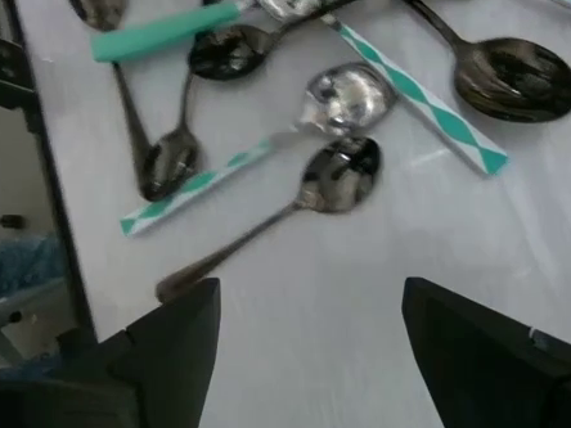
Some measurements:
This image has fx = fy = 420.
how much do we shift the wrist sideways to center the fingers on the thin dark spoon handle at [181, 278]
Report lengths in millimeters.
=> Estimate: 70 mm to the left.
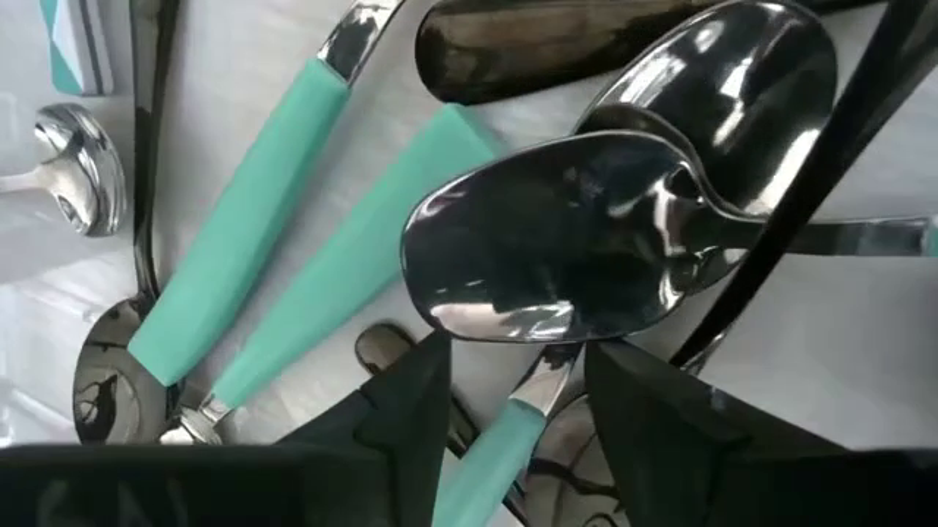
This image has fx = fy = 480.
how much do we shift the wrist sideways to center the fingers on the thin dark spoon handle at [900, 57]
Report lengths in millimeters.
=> Estimate: 45 mm to the right.
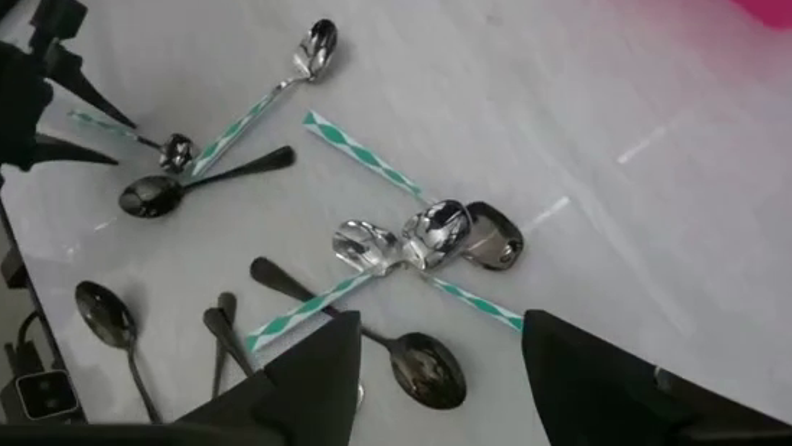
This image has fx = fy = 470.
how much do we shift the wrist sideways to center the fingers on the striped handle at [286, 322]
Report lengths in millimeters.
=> Estimate: 95 mm to the left.
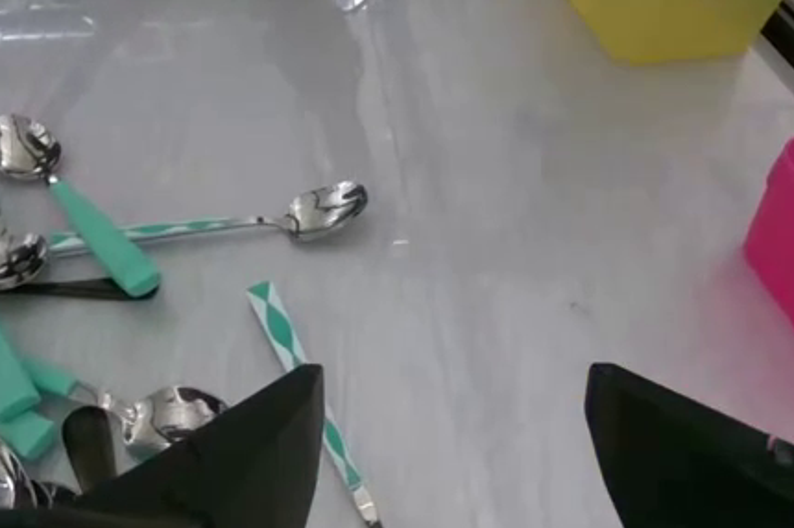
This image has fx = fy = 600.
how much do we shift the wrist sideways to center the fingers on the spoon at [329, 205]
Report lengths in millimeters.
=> Estimate: 47 mm to the left.
